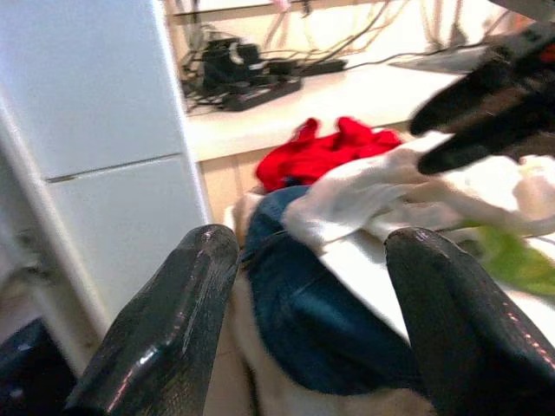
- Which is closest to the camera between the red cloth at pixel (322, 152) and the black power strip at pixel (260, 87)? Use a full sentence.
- Comparing the red cloth at pixel (322, 152) and the black power strip at pixel (260, 87), the smaller distance from the camera belongs to the red cloth.
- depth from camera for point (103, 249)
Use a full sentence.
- The range from the camera to point (103, 249) is 34.2 centimeters.
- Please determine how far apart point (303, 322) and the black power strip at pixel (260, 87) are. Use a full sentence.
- A string stretched from point (303, 322) to the black power strip at pixel (260, 87) would measure 69.9 centimeters.
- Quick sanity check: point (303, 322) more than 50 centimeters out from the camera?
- No.
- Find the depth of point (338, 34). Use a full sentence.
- From the viewpoint of this photo, point (338, 34) is 106.4 centimeters away.
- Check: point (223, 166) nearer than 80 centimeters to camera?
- Yes.
